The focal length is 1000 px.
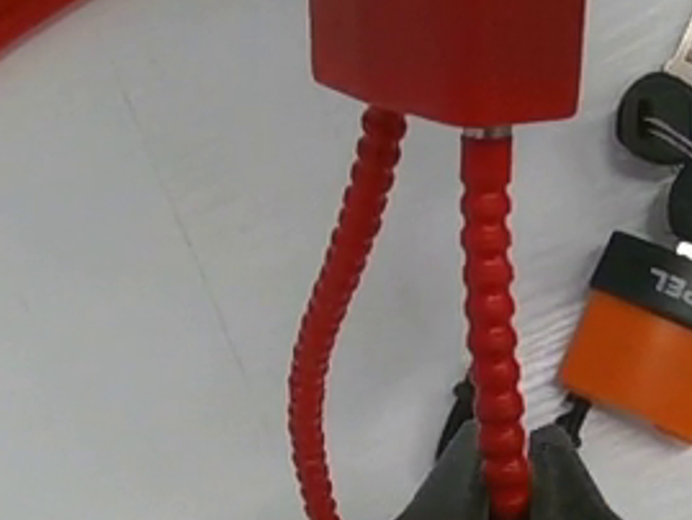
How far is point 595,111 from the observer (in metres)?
0.27

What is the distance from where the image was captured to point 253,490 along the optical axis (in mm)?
267

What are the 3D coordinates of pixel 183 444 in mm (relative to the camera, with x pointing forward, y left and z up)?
(272, 41, -48)

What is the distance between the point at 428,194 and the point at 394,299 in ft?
0.10

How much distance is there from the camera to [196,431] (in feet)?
0.89

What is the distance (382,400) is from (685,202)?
0.10 metres

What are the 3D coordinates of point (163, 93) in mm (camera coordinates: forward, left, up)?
(288, 48, 45)

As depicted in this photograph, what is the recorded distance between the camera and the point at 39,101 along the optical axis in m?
0.29

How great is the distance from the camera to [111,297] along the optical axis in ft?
0.92

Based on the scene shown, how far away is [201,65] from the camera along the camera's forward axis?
0.29 meters

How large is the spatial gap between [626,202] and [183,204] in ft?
0.39

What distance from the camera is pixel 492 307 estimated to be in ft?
0.34

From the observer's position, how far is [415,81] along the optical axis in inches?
3.86

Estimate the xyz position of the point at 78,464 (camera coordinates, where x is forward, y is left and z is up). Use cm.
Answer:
(27.5, 6.8, -5.4)

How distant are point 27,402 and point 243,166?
3.31 inches

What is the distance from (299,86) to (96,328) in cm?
8.4

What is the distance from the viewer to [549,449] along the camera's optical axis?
12.7cm
